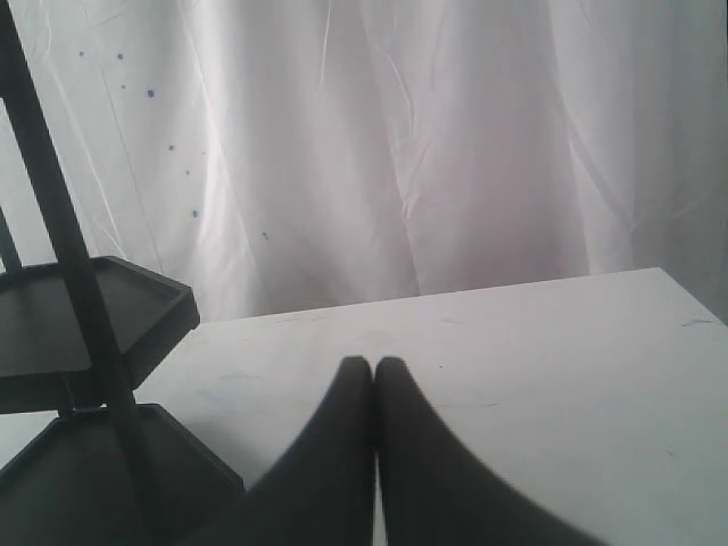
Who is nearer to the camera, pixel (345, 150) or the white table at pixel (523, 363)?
white table at pixel (523, 363)
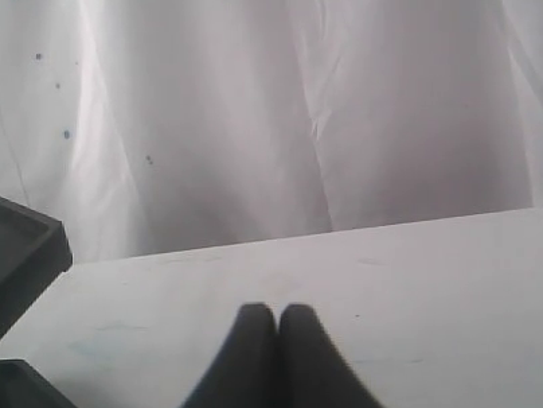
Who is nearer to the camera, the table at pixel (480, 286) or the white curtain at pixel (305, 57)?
table
